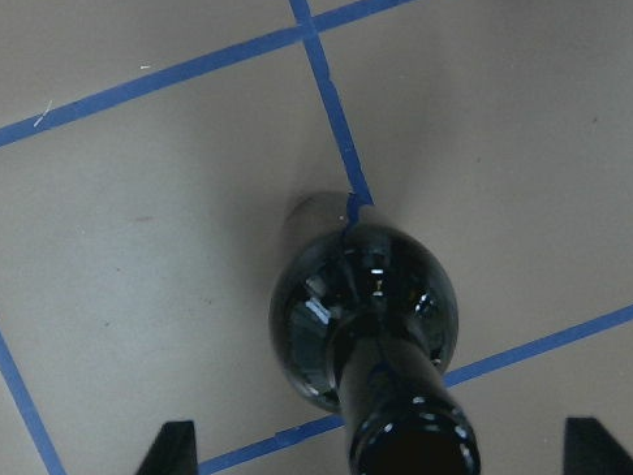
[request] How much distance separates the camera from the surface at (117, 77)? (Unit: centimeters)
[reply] 34.9 centimeters
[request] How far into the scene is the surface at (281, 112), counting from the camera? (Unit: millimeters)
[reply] 358 millimeters
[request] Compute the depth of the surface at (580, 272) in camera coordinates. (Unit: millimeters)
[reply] 388 millimeters
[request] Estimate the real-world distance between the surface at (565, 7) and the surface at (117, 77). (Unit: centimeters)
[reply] 26.9 centimeters
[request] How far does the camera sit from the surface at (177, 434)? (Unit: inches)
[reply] 5.5 inches
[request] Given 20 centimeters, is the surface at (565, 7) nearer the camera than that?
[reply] No
